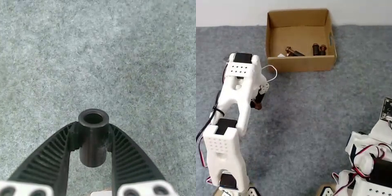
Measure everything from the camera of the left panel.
From the look of it, the black sleeve located at column 94, row 146 is 12cm from the camera.
Of the spot at pixel column 54, row 78 and the spot at pixel column 114, row 132, the one nearer the lens is the spot at pixel column 114, row 132.
The estimated depth of the spot at pixel column 148, row 135 from the camera is 23cm.
The segment joining the spot at pixel column 104, row 130 and the spot at pixel column 12, row 16 has a length of 23cm.
